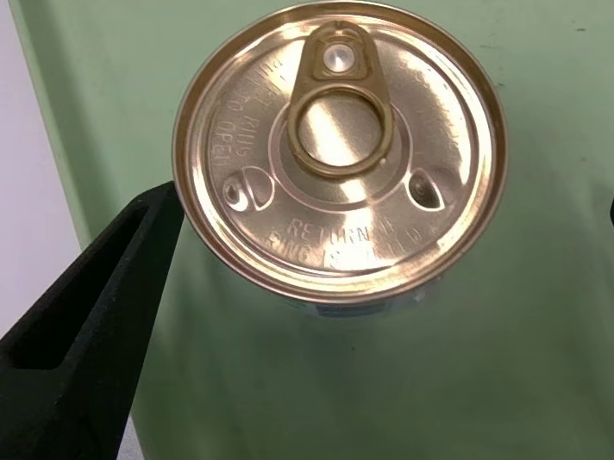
**Question:** Could you estimate how far the point at (205, 374) is from the camera (centimeters)?
**Answer:** 13.5

**Question:** The point at (598, 192) closer than 31 centimetres to the lens? (Y/N)
**Answer:** Y

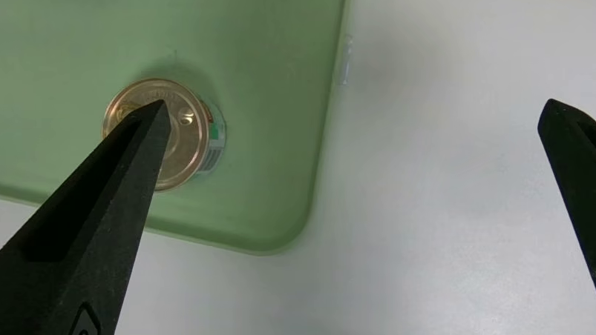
**Question:** Could you estimate how far the point at (251, 275) is from the camera (centimeters)?
**Answer:** 30.7

**Question:** The point at (202, 133) closer than 40 centimetres to the lens? (Y/N)
**Answer:** Y

